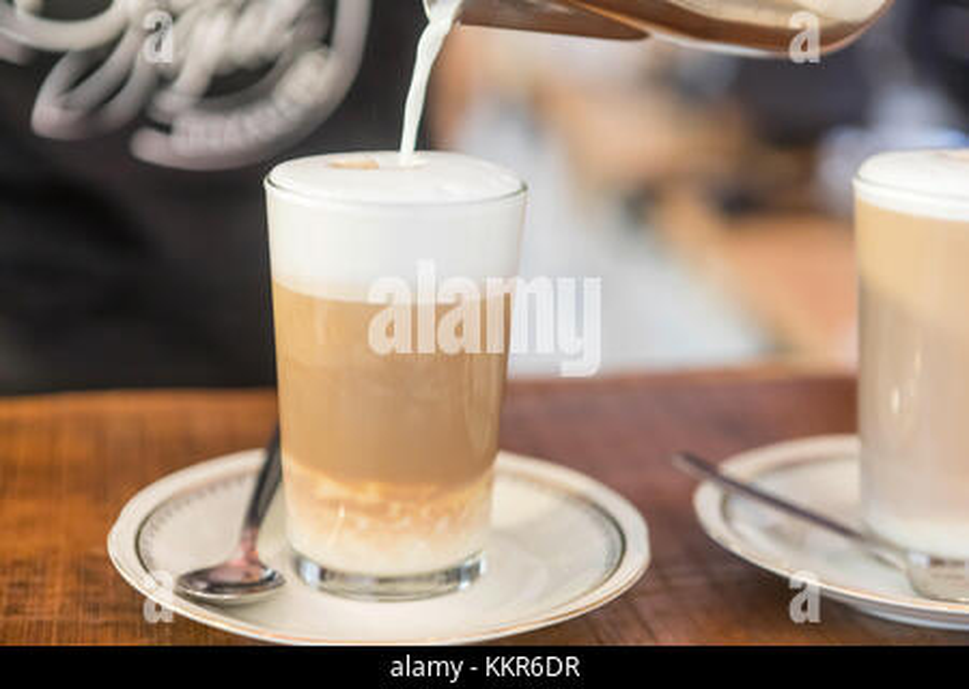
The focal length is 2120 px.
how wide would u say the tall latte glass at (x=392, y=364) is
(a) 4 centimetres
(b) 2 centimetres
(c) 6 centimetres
(c)
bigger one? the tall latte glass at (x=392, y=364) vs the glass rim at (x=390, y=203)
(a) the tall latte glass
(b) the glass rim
(a)
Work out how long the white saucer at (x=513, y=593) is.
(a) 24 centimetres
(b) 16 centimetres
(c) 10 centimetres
(b)
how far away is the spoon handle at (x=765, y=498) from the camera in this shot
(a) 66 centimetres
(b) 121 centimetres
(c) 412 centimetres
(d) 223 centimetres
(a)
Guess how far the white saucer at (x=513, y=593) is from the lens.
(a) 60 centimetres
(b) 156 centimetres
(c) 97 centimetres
(a)
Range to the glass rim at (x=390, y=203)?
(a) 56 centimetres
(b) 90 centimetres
(a)
